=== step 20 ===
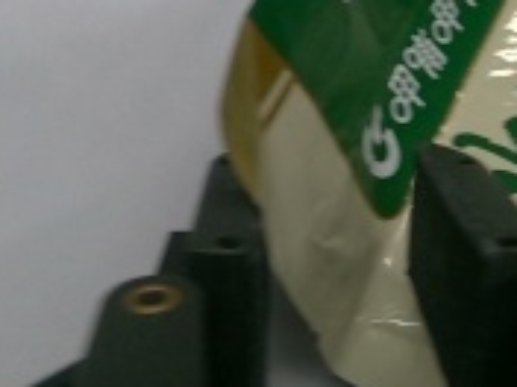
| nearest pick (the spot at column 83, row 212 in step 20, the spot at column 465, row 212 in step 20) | spot at column 465, row 212 in step 20 |
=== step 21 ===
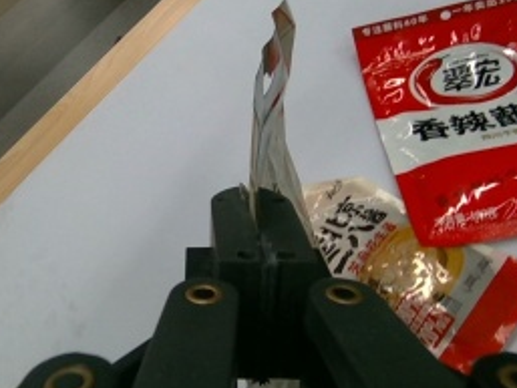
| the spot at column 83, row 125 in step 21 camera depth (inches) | 18.0 |
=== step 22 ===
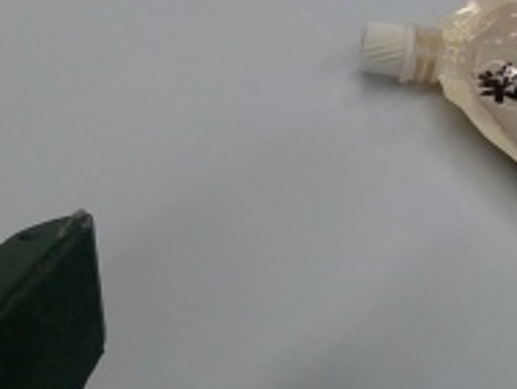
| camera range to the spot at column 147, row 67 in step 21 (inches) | 19.2 |
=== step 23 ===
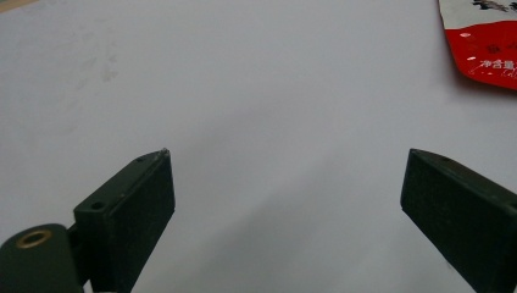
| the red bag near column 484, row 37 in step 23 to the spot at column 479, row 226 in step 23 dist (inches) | 7.3 |
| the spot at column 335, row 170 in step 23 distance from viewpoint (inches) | 6.1 |
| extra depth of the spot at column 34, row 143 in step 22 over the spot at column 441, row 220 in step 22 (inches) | 1.6 |
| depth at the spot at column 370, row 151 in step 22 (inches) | 7.6 |
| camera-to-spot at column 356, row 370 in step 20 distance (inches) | 4.4 |
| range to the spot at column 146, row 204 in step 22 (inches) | 7.5 |
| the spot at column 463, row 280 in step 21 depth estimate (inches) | 10.9 |
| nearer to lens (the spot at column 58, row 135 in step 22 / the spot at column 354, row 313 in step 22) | spot at column 354, row 313 in step 22 |
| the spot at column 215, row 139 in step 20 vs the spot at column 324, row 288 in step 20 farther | spot at column 215, row 139 in step 20 |
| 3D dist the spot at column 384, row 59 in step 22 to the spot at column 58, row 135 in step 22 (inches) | 4.6 |
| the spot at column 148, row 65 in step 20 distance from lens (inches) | 5.6 |
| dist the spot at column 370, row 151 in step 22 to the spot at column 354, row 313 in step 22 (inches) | 2.3 |
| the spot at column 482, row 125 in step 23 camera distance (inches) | 6.4 |
